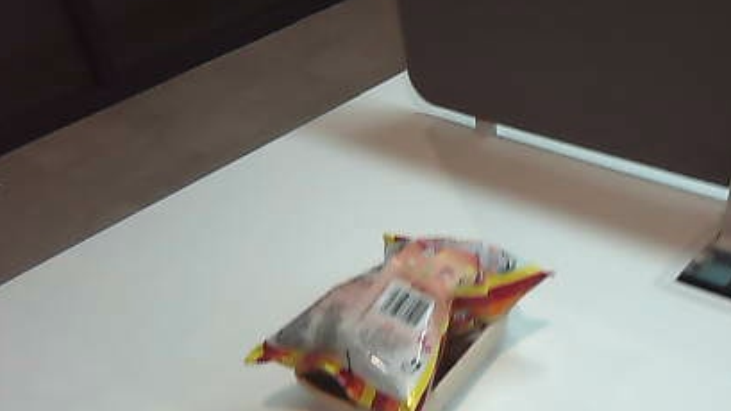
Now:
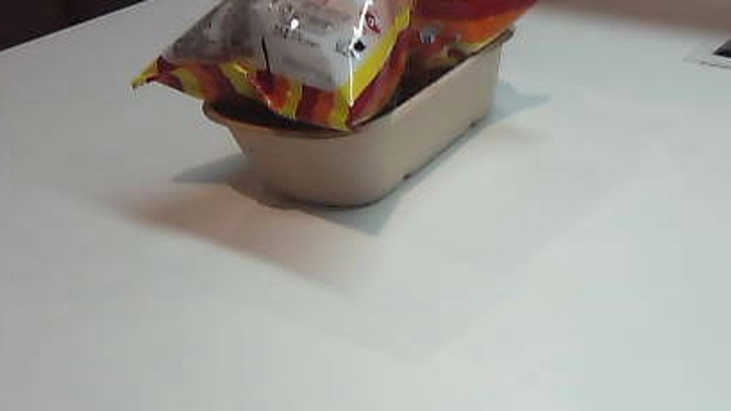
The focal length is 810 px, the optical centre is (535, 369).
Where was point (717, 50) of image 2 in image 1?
[681, 275]
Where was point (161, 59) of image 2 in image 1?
[266, 343]
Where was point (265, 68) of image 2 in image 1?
[347, 368]
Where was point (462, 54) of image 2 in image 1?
[484, 323]
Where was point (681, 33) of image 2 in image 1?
[653, 249]
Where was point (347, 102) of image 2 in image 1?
[410, 408]
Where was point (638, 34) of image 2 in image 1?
[619, 249]
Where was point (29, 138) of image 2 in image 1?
[142, 348]
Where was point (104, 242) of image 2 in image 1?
out of view
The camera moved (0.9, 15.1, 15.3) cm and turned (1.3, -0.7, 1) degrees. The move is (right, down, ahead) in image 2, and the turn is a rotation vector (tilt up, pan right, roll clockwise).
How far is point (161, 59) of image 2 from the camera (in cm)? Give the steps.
Match in image 1: (266, 343)
Lens distortion: small
With the camera's turn undone = (266, 343) rotated by (-1.3, 0.7, -1) degrees = (277, 366)
Disparity in y = 366 − 59 = 307 px
Pixels from centre = 366 − 369 = -3 px
Depth = (focal length × move down − pixels from centre × move ahead) / disparity = (810 × 15.1 − (-3) × 15.3) / 307 = (12231 − (-45.9)) / 307 = 12276.9 / 307 = 40.0 cm
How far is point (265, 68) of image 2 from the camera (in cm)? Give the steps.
Match in image 1: (347, 368)
Lens distortion: small
With the camera's turn undone = (347, 368) rotated by (-1.3, 0.7, -1) degrees = (358, 390)
Disparity in y = 390 − 68 = 322 px
Pixels from centre = 390 − 369 = 21 px
Depth = (focal length × move down − pixels from centre × move ahead) / disparity = (810 × 15.1 − 21 × 15.3) / 322 = (12231 − 321.3) / 322 = 11909.7 / 322 = 37.0 cm
